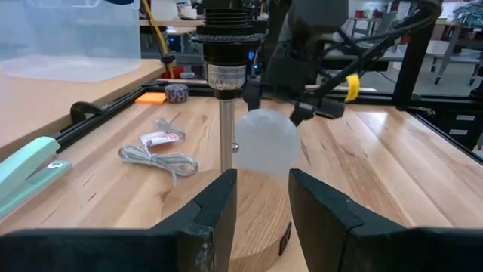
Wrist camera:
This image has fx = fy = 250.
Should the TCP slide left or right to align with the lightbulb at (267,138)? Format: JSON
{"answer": "right"}

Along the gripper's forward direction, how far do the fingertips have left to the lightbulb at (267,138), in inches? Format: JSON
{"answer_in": 8.7}

